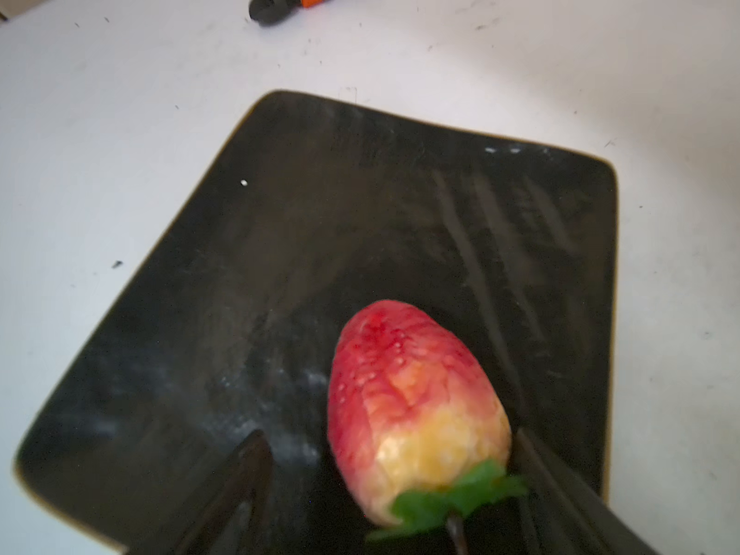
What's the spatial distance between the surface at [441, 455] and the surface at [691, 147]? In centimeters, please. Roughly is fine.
My estimate is 22 cm.
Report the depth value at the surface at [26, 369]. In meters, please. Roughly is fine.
That's 0.16 m.
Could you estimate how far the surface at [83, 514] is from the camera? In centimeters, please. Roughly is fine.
It's 11 cm away.
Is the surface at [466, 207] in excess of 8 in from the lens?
Nope
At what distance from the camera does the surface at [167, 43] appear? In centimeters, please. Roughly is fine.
It's roughly 25 cm from the lens.
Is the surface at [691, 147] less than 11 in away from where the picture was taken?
Yep
